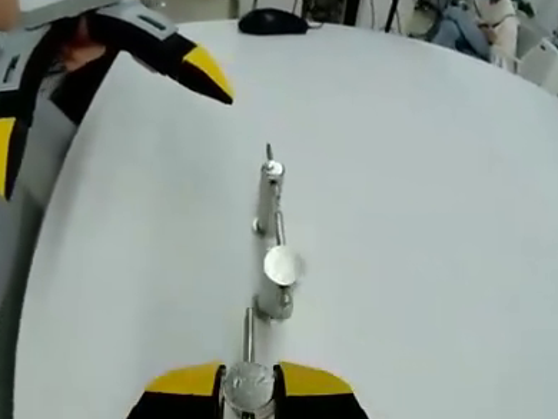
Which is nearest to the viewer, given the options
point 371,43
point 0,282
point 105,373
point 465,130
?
point 105,373

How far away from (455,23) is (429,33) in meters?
0.213

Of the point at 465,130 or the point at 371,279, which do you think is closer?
the point at 371,279

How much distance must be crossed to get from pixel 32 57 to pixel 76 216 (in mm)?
133

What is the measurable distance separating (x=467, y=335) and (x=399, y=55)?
17.21 inches

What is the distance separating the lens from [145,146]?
0.839 ft

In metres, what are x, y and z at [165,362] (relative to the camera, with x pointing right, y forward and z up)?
(-0.066, 0.156, -0.092)

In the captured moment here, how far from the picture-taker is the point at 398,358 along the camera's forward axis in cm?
17.2

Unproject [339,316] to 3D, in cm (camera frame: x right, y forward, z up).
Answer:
(4.1, 18.6, -6.9)

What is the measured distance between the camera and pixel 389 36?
1.603ft

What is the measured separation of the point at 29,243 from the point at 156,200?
0.143 metres

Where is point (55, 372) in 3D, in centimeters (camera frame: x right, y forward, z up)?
(-14.4, 13.6, -10.6)

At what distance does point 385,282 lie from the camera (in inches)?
8.00

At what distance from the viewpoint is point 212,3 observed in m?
2.591

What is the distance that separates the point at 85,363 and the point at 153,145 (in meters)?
0.194

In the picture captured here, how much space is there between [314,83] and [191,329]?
0.972 feet

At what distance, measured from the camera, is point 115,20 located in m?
0.164

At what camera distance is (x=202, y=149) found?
25.8 cm

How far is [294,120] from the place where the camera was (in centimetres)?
29.2

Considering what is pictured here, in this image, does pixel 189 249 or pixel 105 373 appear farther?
pixel 189 249

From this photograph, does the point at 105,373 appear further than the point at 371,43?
No

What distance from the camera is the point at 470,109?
0.372 metres

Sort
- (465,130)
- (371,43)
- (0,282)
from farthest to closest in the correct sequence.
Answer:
(371,43)
(465,130)
(0,282)
